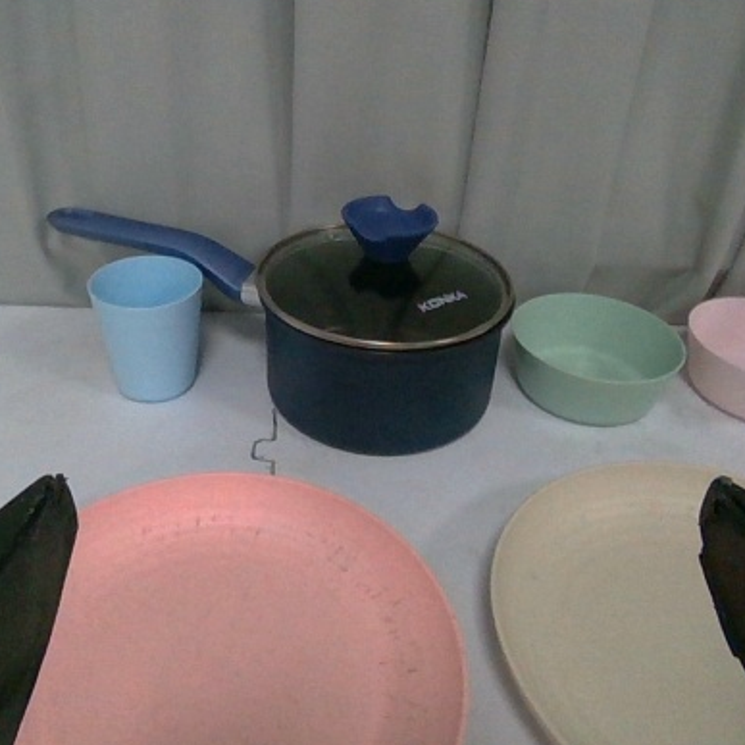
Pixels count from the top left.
[request] For a grab at the centre of this view, which way should the robot correct to get the green bowl at (x=595, y=359), left or right?
[reply] right
[request] For a narrow frame that holds only half the photo, right or left, which half should go in so the part of the cream plate at (x=616, y=651) is included?
[reply] right
